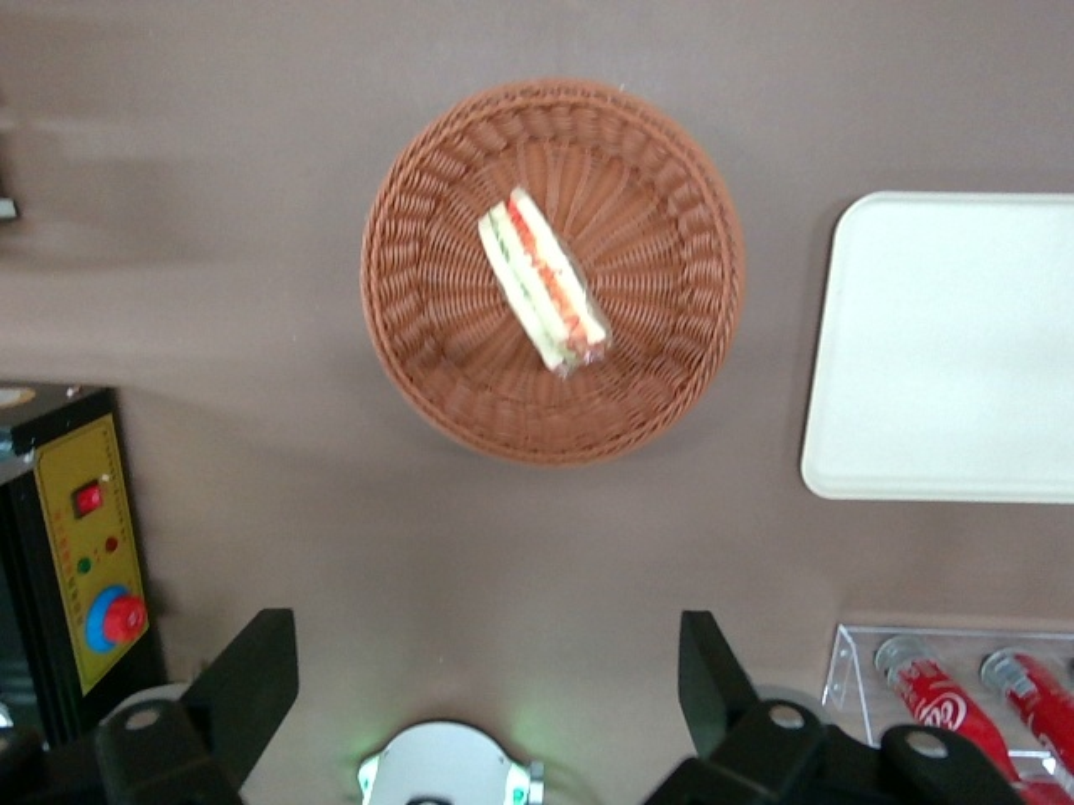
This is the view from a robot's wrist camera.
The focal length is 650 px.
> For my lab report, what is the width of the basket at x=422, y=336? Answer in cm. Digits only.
28.9
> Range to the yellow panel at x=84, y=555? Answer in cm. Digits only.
55.4
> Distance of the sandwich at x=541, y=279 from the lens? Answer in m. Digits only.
0.456
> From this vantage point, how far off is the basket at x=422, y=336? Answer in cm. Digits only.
54.6
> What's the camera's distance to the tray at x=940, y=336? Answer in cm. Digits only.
55.2
